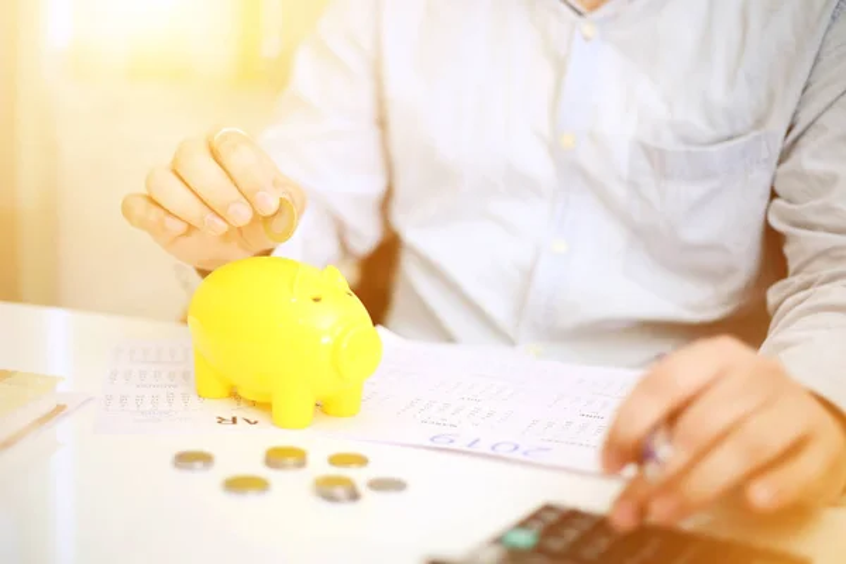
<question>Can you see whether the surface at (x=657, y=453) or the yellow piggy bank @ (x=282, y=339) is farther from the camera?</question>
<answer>The yellow piggy bank @ (x=282, y=339) is the more distant one.</answer>
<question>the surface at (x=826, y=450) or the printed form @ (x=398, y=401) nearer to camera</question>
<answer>It looks like the surface at (x=826, y=450) is nearer.</answer>
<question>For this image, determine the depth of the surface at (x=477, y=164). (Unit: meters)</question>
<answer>The surface at (x=477, y=164) sits about 0.931m away.</answer>
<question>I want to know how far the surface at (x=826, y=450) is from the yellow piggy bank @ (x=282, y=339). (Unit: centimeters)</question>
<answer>They're about 26.0cm apart.</answer>
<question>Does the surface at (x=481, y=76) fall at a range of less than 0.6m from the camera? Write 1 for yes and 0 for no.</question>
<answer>0</answer>
